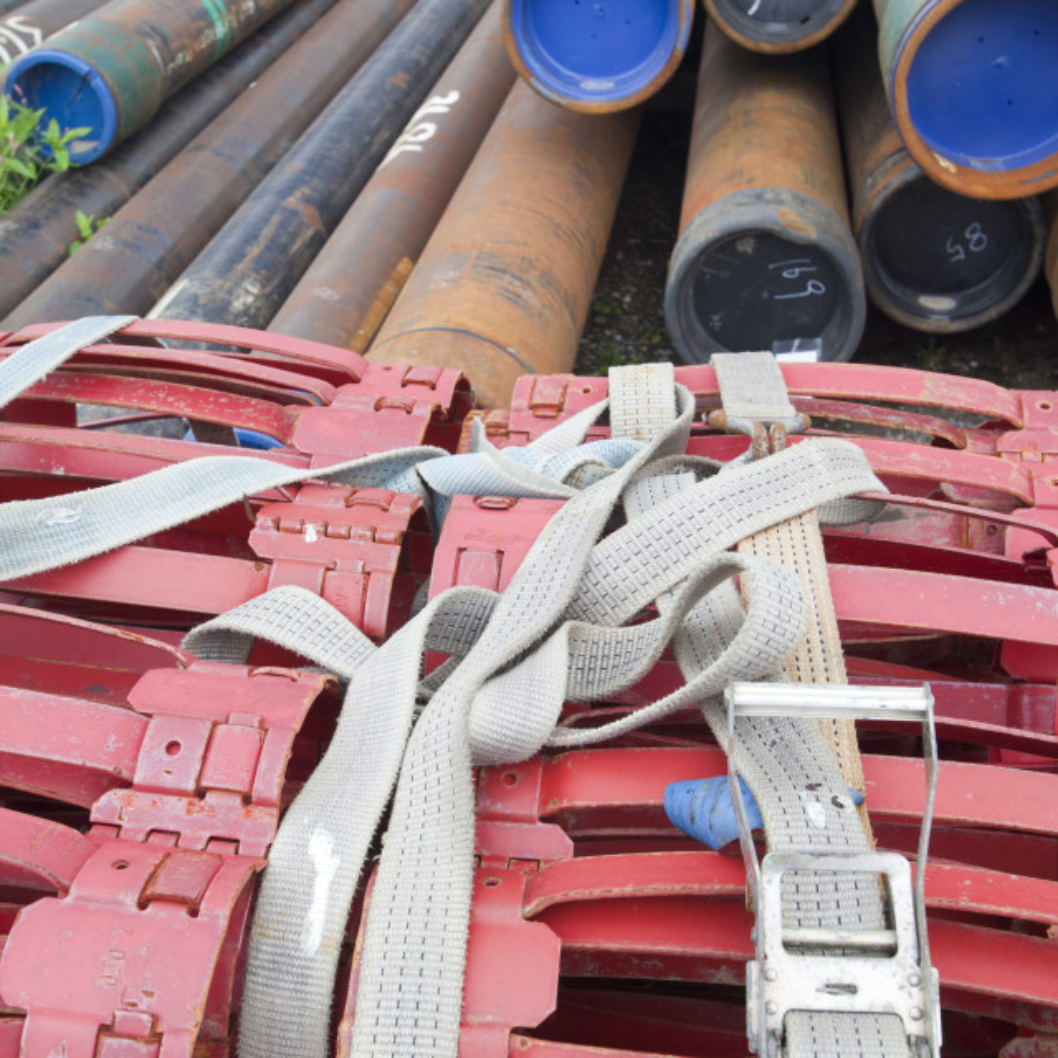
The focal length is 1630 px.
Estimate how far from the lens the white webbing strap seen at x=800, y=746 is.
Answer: ~92 cm
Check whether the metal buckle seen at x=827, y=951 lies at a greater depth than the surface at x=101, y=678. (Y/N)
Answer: N
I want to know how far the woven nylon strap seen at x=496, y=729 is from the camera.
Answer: ~92 cm
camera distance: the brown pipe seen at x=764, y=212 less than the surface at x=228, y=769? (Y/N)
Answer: N
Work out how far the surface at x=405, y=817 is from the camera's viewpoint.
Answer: ~90 cm
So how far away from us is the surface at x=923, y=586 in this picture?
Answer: ~103 cm
